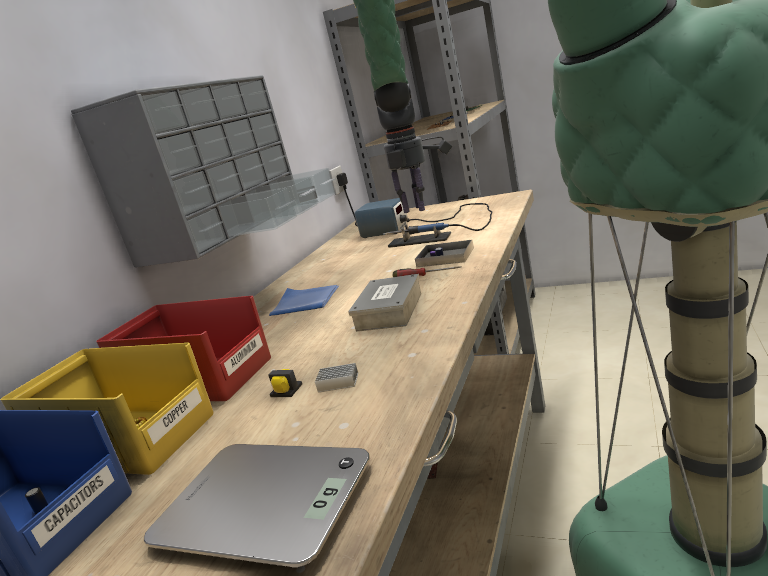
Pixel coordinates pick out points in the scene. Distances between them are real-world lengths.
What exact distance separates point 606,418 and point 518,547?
2.051 feet

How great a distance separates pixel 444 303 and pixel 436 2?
116.9 cm

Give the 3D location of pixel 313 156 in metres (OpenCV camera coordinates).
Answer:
(-0.224, -0.418, 1.751)

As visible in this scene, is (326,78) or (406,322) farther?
(326,78)

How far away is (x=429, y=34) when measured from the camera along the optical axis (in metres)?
2.740

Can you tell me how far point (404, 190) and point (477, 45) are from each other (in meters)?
0.856

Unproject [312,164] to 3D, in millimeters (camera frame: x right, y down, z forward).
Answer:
(-226, -391, 1740)

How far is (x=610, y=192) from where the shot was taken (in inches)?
33.72

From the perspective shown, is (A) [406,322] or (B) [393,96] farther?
(B) [393,96]

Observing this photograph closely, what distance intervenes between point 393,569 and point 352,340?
1.825ft

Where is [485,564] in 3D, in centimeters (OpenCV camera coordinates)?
(21.3, 57.9, 115.2)

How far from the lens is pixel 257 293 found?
1424 millimetres

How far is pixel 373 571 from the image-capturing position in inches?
21.17

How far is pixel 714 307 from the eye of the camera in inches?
35.93

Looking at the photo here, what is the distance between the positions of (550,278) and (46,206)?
2.573 meters

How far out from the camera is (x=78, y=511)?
0.638 metres

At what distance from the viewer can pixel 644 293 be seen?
8.833 feet

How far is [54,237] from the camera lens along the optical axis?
0.927 m

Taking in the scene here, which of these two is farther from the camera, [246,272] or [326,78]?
[326,78]

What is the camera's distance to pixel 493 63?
2.598 meters

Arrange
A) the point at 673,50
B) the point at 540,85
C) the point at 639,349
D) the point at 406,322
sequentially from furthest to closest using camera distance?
the point at 540,85 → the point at 639,349 → the point at 406,322 → the point at 673,50

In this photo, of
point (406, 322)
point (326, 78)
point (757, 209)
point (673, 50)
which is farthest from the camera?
point (326, 78)

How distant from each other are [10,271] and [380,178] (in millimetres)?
1548
